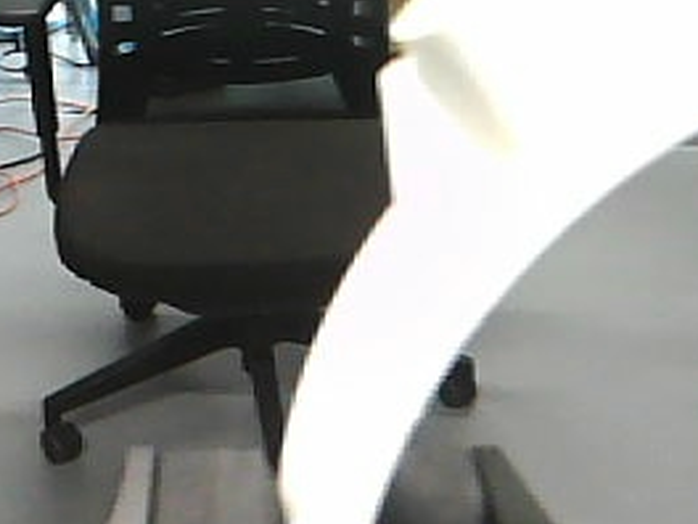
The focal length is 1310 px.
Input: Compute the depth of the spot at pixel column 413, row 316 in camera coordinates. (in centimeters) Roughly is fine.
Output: I'd say 9 centimeters.
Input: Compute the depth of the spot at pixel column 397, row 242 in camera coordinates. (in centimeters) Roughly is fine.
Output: I'd say 10 centimeters.
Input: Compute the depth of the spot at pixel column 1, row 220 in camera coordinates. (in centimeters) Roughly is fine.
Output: I'd say 241 centimeters.
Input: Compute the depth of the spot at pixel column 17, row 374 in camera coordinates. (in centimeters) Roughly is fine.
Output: I'd say 198 centimeters.
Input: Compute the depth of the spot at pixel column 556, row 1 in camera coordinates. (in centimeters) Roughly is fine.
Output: I'd say 10 centimeters.
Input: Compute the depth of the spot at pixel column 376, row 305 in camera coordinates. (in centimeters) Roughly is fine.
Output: I'd say 10 centimeters.
